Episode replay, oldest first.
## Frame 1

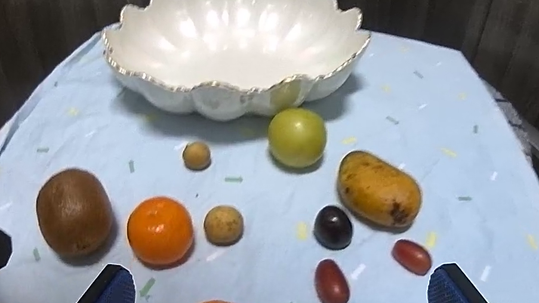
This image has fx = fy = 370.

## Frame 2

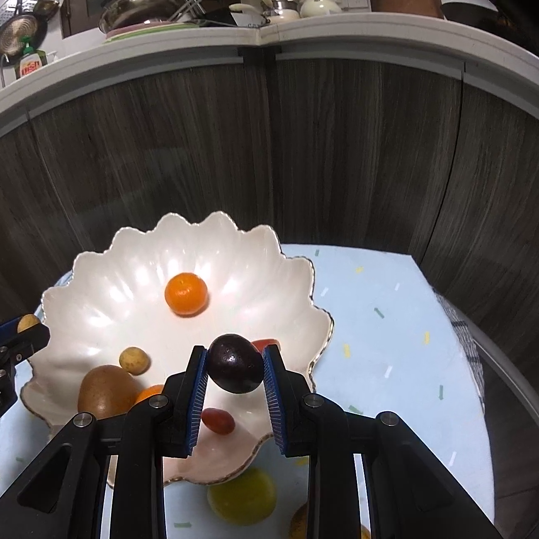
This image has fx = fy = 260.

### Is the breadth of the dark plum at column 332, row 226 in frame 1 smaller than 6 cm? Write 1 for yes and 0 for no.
1

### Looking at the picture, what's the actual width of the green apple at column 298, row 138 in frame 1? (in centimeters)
The real-world width of the green apple at column 298, row 138 in frame 1 is close to 4.7 cm.

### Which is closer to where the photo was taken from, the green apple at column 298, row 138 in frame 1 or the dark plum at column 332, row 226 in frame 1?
Looking at the green apple at column 298, row 138 in frame 1 and the dark plum at column 332, row 226 in frame 1, what sits nearer the lens is the dark plum.

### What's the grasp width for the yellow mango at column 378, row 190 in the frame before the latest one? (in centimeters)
The physical width of the yellow mango at column 378, row 190 in the frame before the latest one comes out to 4.6 cm.

